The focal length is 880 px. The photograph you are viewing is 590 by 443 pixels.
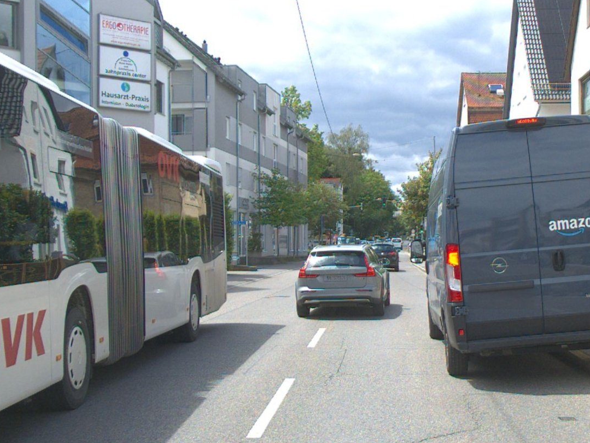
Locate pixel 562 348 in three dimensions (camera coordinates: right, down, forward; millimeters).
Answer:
(3114, 1410, 10045)

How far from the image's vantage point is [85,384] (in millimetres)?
8700

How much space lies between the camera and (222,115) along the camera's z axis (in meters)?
57.1

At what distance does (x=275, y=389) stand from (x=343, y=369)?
1.58 metres

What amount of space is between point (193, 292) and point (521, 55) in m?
32.8

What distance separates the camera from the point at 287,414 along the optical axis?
788 centimetres

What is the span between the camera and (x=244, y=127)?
6259 centimetres

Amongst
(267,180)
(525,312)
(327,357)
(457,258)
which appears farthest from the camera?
(267,180)

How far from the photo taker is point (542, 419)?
7369 millimetres

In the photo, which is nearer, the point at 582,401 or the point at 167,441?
the point at 167,441

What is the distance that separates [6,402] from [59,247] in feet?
7.44

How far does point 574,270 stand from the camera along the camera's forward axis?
362 inches

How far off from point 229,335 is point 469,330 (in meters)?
6.45

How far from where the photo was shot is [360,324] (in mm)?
16421

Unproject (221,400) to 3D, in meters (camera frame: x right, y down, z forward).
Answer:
(-0.71, 1.66, 8.66)

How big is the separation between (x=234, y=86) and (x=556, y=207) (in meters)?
49.2

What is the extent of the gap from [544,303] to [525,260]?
477 mm

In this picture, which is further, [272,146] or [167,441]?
[272,146]

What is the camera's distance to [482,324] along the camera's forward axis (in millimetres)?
9258

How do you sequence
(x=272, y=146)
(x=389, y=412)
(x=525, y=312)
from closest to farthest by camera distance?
(x=389, y=412)
(x=525, y=312)
(x=272, y=146)

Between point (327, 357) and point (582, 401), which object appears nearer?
point (582, 401)

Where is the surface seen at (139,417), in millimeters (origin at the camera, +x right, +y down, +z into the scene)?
(-1354, 1637, 7870)

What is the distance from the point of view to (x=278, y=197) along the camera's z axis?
63384mm
